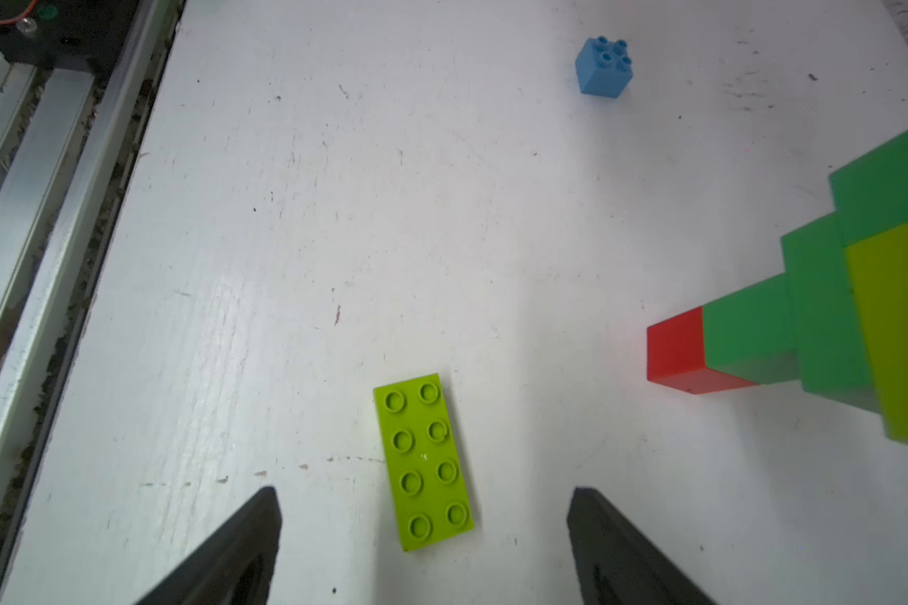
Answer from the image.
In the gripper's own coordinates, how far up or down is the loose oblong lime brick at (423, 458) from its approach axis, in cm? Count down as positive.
3.8
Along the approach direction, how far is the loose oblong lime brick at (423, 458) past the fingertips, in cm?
5.0
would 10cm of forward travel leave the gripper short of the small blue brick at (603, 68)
Yes.
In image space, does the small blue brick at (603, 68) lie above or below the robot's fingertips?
Above.
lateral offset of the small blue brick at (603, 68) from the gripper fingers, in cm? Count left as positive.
-13.3
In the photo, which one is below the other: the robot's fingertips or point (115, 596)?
Point (115, 596).
